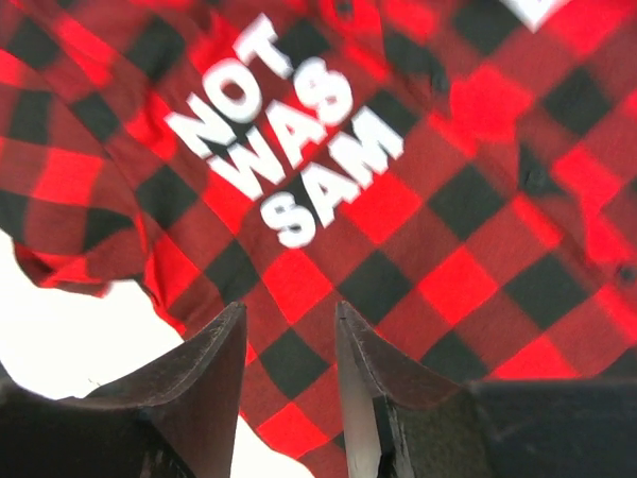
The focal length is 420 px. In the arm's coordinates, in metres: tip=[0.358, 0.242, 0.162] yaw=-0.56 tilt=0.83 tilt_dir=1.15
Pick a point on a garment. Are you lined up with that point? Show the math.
Garment: at (423, 161)
Where the gripper would land if lowered vertically: (325, 279)
Error right in the image: about 0.062 m
Error up in the image: about 0.073 m
Image right, in the arm's axes = (cos(yaw), sin(yaw)) = (cos(-0.56), sin(-0.56)) = (0.847, -0.531)
Image up, in the arm's axes = (-sin(yaw), cos(yaw)) = (0.531, 0.847)
Move = error right * image right + error up * image up = 0.062 * (0.847, -0.531) + 0.073 * (0.531, 0.847) = (0.091, 0.029) m
Target = tip + move = (0.358, 0.242) + (0.091, 0.029) = (0.449, 0.271) m
Distance to move = sqrt(0.091^2 + 0.029^2) = 0.096 m
Lined up (within 0.02 m)? 0.096 >= 0.02, so no
